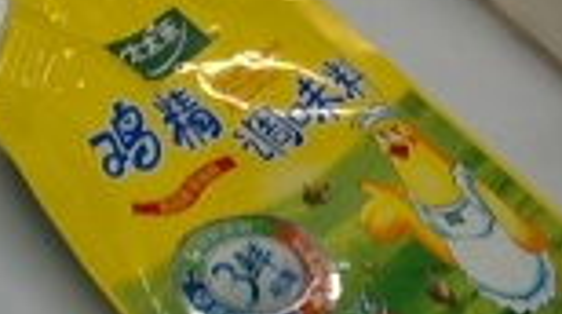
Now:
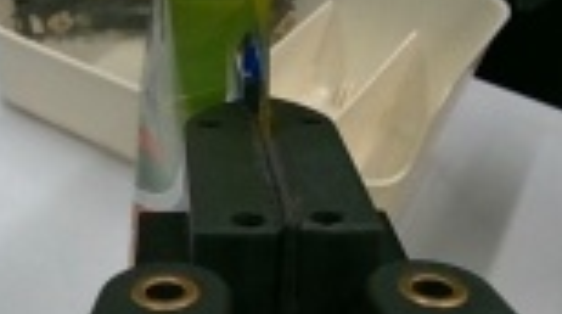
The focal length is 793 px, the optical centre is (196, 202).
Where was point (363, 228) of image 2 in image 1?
on the gripper
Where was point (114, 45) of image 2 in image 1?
out of view
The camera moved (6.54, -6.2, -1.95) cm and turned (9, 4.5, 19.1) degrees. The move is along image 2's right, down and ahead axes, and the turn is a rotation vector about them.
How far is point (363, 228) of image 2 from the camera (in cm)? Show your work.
Same point in image 1: it moves with the camera, so can't triangulate
Depth by eye: about 8.4 cm
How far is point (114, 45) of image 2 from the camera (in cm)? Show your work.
Same point in image 1: out of view, so can't triangulate
Depth by eye: about 41.0 cm
